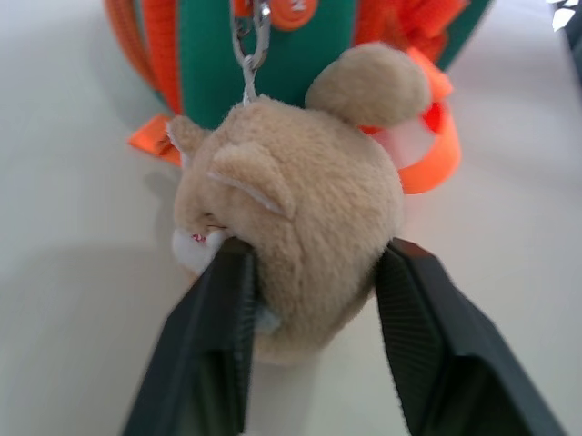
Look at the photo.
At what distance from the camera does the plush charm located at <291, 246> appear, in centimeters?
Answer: 8.1 cm.
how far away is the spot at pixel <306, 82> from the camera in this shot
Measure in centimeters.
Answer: 10.7 cm.
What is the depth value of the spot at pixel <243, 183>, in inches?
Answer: 3.3 in.
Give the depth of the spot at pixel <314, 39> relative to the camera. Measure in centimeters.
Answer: 10.0 cm.
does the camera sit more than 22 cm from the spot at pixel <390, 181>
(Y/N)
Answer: N.
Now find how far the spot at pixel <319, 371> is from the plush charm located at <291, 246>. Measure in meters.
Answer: 0.052 m.
